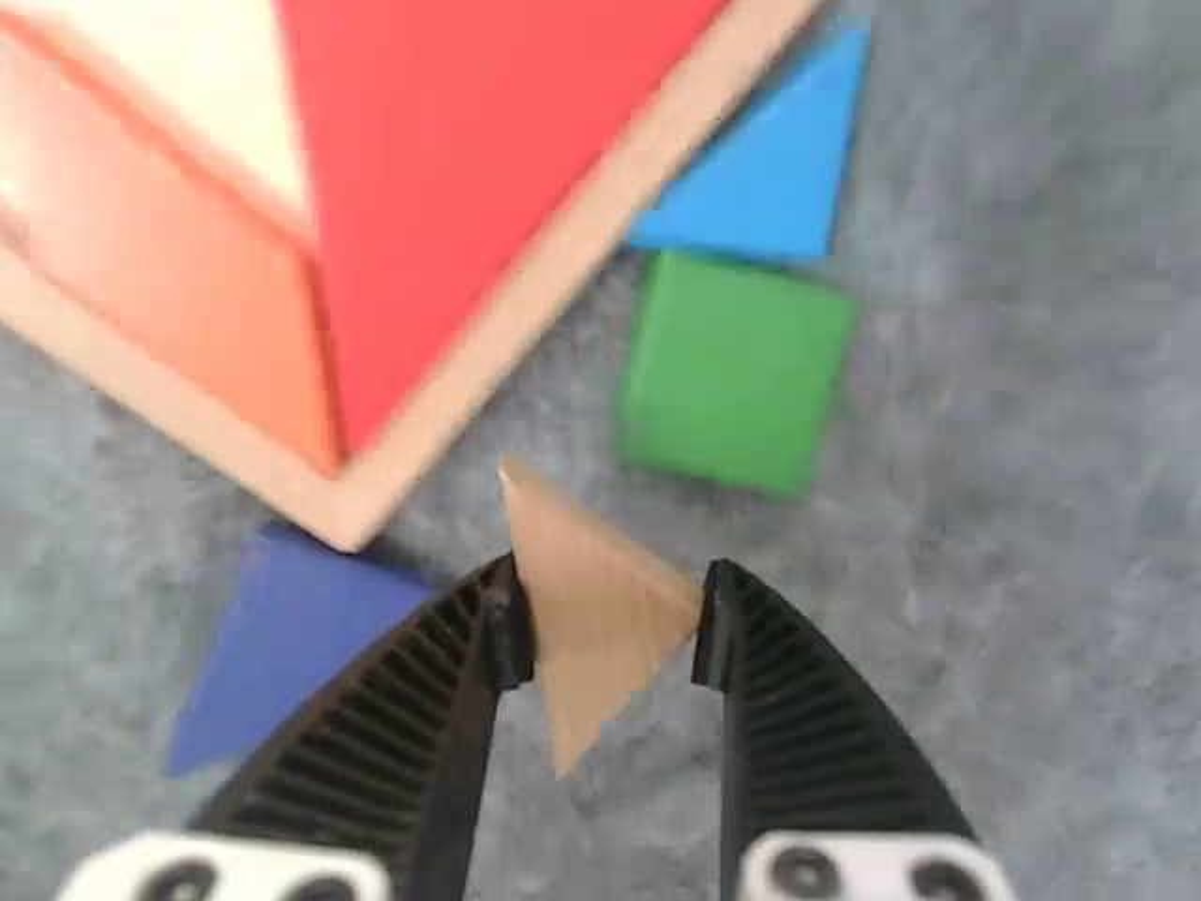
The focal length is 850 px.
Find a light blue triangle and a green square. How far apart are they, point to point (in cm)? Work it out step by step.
Light blue triangle: at (770, 158), depth ≈ 14.0 cm
Green square: at (732, 372), depth ≈ 14.9 cm
Offset in the image plane ≈ 3.5 cm
Depth offset = 14.9 − 14.0 = 0.9 cm
Total distance = √(offset in the image plane² + depth offset²) = √(3.5² + 0.9²) = 3.6 cm
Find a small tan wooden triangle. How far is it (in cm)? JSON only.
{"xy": [584, 605], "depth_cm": 12.2}
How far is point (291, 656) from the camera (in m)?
0.15
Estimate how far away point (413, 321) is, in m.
0.14
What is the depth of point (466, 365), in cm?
14.1
